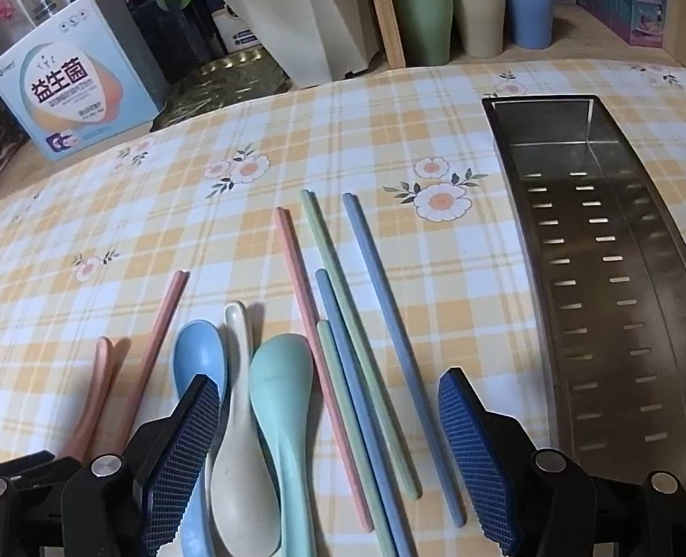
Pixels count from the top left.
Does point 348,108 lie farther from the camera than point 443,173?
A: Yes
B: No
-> A: Yes
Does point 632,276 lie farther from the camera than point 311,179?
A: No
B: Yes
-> A: No
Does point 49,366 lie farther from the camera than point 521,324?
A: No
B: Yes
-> B: Yes
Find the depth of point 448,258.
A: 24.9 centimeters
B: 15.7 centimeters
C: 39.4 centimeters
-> A: 24.9 centimeters
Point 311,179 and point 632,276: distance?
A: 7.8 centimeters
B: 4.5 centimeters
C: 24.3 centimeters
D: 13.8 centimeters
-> C: 24.3 centimeters
